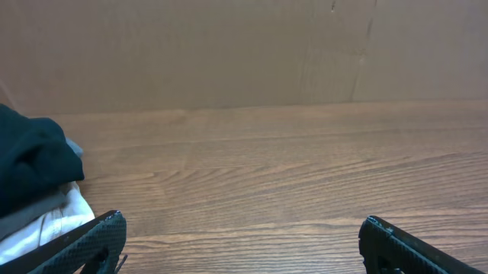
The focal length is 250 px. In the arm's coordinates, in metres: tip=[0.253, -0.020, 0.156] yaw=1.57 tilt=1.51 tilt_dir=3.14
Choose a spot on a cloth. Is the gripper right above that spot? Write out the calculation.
Cloth: at (62, 220)
Where the gripper would land: below the picture
Gap right in the picture ≈ -0.200 m
Gap up in the picture ≈ 0.125 m
Picture right, in the arm's axes = (cos(yaw), sin(yaw)) = (cos(1.57), sin(1.57)) = (0.001, 1.000)
Picture up, in the arm's axes = (-sin(yaw), cos(yaw)) = (-1.000, 0.001)
Move = gap right · picture right + gap up · picture up = -0.200 · (0.001, 1.000) + 0.125 · (-1.000, 0.001) = (-0.125, -0.200) m
Goal = tip + move = (0.253, -0.020) + (-0.125, -0.200) = (0.128, -0.220) m
Length of the move = √((-0.125)² + (-0.200)²) = 0.236 m
Lined up (within 0.02 m)? 0.236 ≥ 0.02, so no
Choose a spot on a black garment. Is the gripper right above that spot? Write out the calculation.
Black garment: at (40, 160)
Where the gripper would land: below the picture
Gap right in the picture ≈ -0.196 m
Gap up in the picture ≈ 0.128 m
Picture right, in the arm's axes = (cos(yaw), sin(yaw)) = (cos(1.57), sin(1.57)) = (0.001, 1.000)
Picture up, in the arm's axes = (-sin(yaw), cos(yaw)) = (-1.000, 0.001)
Move = gap right · picture right + gap up · picture up = -0.196 · (0.001, 1.000) + 0.128 · (-1.000, 0.001) = (-0.128, -0.196) m
Goal = tip + move = (0.253, -0.020) + (-0.128, -0.196) = (0.125, -0.216) m
Length of the move = √((-0.128)² + (-0.196)²) = 0.234 m
Lined up (within 0.02 m)? 0.234 ≥ 0.02, so no
